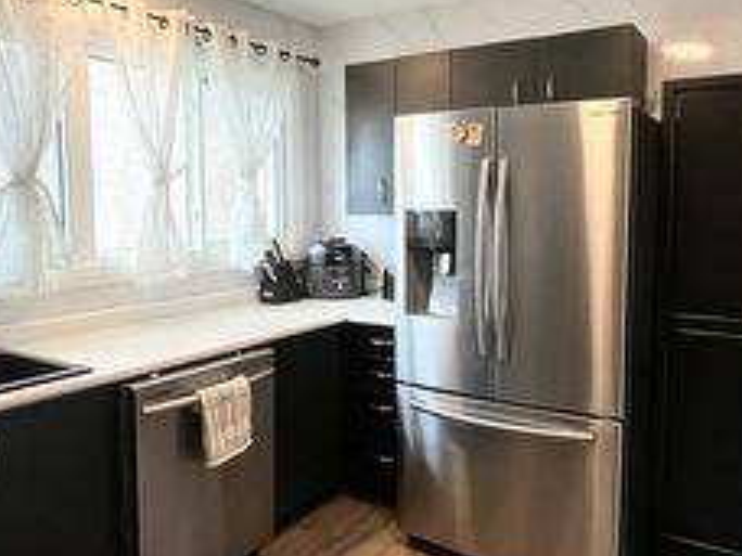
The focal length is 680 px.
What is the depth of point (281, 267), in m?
3.46
